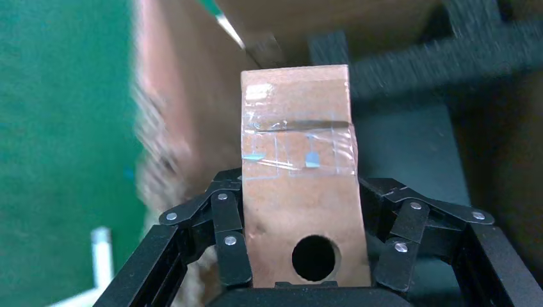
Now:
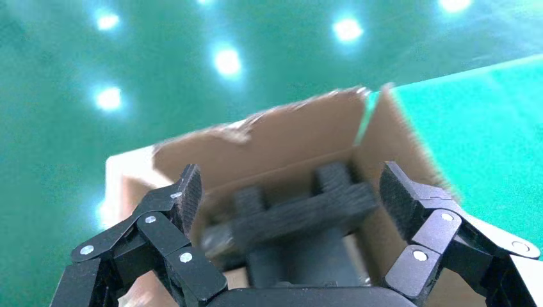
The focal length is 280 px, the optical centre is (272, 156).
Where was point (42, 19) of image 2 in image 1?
out of view
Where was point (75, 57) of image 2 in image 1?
out of view
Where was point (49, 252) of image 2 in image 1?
[86, 95]
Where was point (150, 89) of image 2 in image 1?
out of view
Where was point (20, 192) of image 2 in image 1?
[42, 23]
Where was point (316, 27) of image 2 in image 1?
out of view
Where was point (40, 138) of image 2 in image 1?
out of view
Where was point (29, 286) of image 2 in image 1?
[73, 130]
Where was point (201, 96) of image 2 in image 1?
out of view
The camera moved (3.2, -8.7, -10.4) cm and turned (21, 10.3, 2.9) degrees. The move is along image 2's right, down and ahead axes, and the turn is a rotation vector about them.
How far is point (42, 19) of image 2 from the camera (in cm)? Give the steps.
In image 1: out of view, so can't triangulate
Depth ≈ 58.7 cm
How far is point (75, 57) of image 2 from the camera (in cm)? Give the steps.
In image 1: out of view, so can't triangulate
Depth ≈ 54.9 cm
